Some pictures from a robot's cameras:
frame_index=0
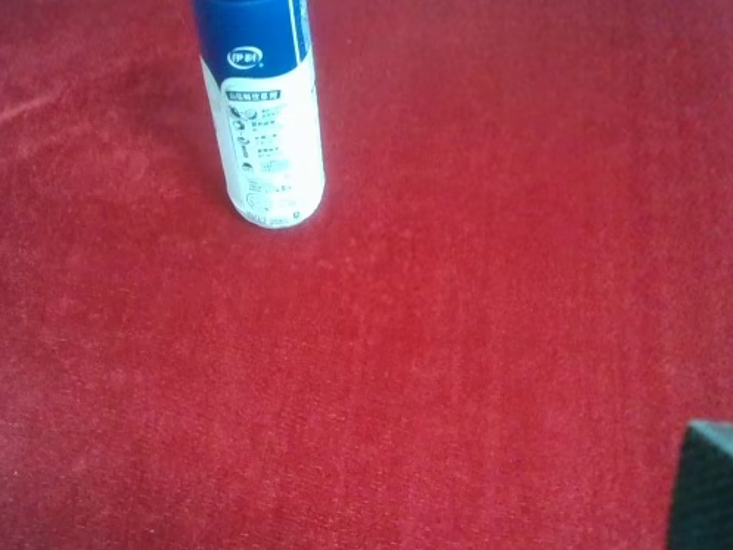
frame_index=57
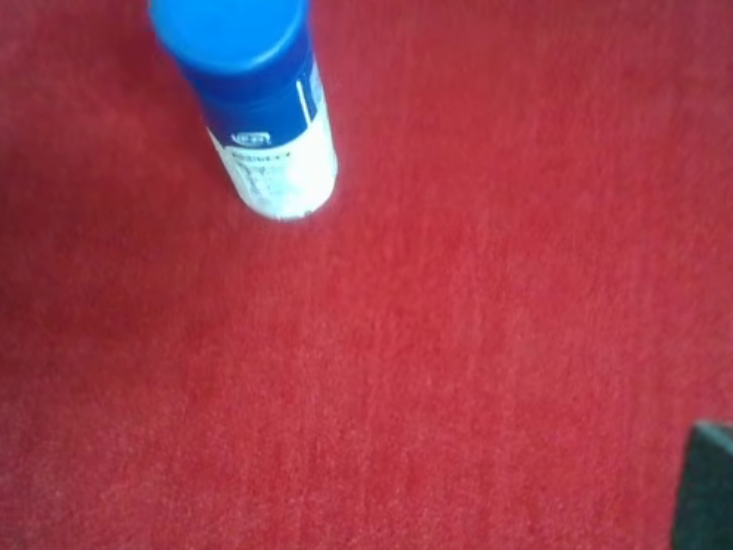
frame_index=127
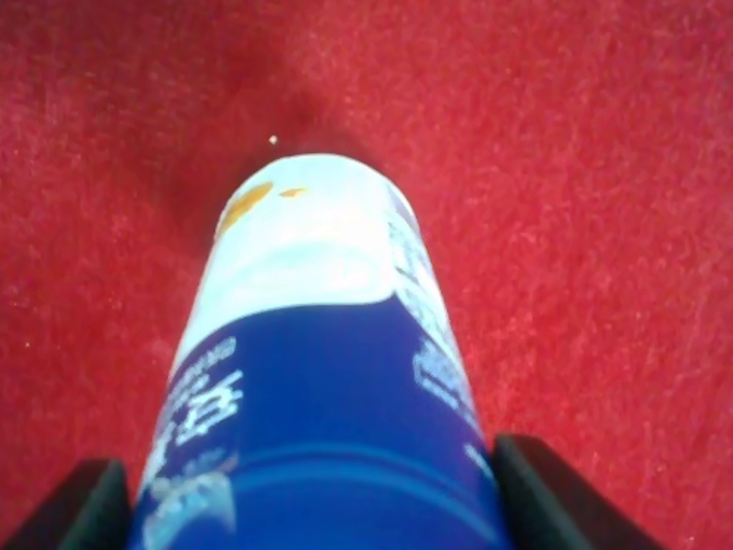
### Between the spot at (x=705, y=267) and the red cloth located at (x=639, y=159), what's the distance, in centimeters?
3.5 centimeters

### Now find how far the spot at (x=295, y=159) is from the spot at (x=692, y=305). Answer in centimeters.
11.2 centimeters

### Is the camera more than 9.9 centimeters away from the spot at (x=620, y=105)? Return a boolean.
true

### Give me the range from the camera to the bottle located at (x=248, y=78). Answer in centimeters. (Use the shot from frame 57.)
28.8 centimeters

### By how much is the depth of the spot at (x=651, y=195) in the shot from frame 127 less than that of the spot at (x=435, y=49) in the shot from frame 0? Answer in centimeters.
31.2 centimeters

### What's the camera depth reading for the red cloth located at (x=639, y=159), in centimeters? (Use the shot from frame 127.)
22.9 centimeters

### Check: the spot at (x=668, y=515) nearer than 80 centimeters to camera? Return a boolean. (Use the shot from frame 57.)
true

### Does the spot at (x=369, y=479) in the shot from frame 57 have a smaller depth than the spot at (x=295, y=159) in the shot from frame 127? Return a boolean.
false

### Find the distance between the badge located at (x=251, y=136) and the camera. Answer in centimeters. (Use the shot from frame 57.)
33.6 centimeters

